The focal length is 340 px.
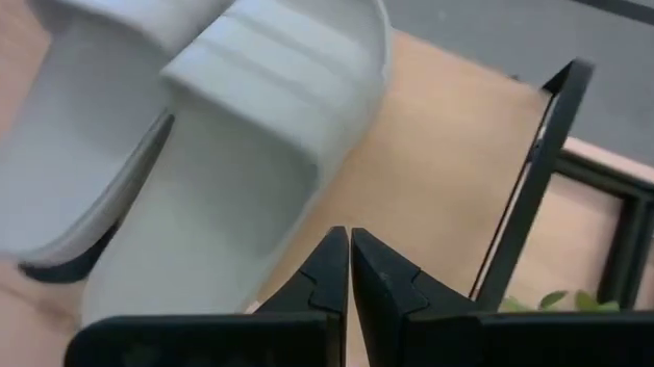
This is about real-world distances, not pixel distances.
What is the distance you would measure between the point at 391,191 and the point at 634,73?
125.5 centimetres

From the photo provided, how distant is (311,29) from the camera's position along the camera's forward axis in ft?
0.595

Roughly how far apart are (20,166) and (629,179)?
516mm

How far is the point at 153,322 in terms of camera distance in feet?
0.112

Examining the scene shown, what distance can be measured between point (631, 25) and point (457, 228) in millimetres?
1333

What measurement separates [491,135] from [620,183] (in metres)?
0.231

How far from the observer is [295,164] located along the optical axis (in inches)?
6.45

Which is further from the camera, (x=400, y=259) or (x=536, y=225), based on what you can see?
(x=536, y=225)

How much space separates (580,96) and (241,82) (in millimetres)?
180

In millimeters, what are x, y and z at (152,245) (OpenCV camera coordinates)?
(-93, 33, 179)

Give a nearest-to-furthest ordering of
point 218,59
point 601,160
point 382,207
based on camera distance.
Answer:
point 218,59
point 382,207
point 601,160

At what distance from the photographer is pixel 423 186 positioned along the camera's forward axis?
0.702 feet

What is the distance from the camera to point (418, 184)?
0.214 m

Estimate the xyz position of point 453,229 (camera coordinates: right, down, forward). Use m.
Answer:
(0.078, 0.028, 0.208)

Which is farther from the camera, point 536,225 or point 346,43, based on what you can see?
point 536,225

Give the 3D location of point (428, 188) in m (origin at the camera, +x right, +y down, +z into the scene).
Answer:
(0.064, 0.003, 0.214)

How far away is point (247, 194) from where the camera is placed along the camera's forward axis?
0.582ft

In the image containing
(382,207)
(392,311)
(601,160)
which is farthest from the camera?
(601,160)

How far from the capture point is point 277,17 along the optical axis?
180 millimetres

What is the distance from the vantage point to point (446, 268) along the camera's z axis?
20.2cm

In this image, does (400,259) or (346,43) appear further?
(346,43)

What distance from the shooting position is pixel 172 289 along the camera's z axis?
174 mm

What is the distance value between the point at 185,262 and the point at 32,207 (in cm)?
10.3
